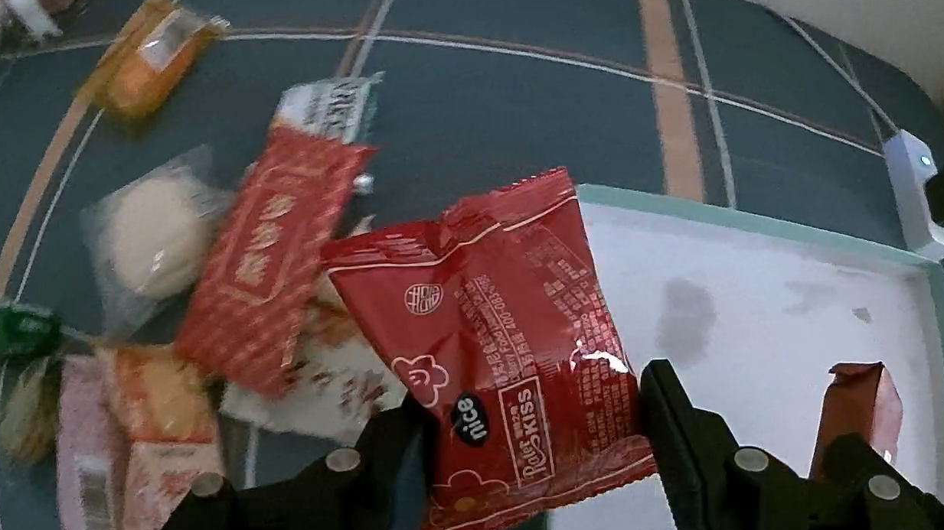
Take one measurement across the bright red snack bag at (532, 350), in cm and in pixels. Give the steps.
Actual span ~ 4.6 cm
Edge pixels: (407, 389), (614, 325)
Apparent span = sqrt((614 - 407)**2 + (389 - 325)**2) = 217 px
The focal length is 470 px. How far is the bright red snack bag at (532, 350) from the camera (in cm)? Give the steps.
Distance = focal length * actual span / apparent span = 470 * 4.6 / 217 = 10.0 cm
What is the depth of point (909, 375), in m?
0.24
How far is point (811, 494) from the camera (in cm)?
6.6
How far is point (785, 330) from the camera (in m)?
0.24
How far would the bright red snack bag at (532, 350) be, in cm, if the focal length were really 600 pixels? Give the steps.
Distance = focal length * actual span / apparent span = 600 * 4.6 / 217 = 12.7 cm
